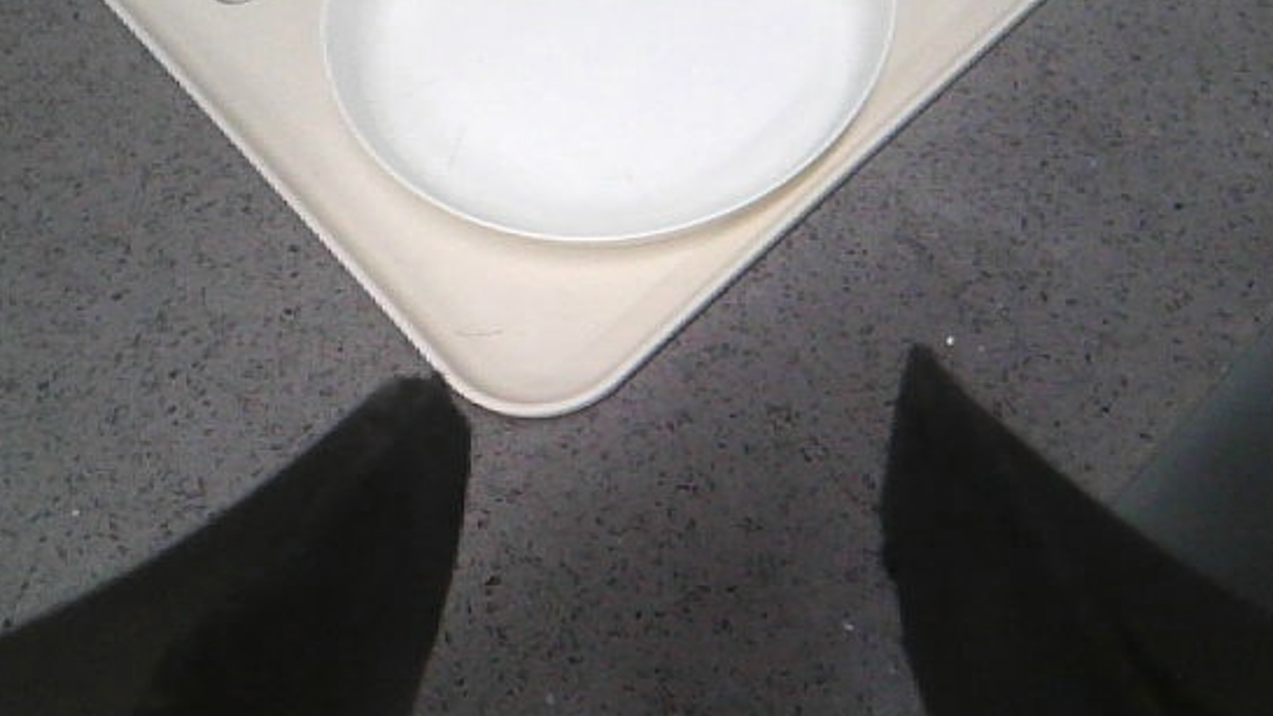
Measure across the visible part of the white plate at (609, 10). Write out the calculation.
Actual size ≈ 18.3 cm
Edges: (325, 10), (891, 10)
Apparent size = 891 - 325 = 566 px
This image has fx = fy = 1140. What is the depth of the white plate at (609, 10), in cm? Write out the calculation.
Depth = focal length · actual size / apparent size = 1140 · 18.3 / 566 = 36.9 cm
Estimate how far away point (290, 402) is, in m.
0.33
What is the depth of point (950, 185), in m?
0.35
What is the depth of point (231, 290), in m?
0.35
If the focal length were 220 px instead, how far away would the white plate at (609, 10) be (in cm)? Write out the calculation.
Depth = focal length · actual size / apparent size = 220 · 18.3 / 566 = 7.1 cm
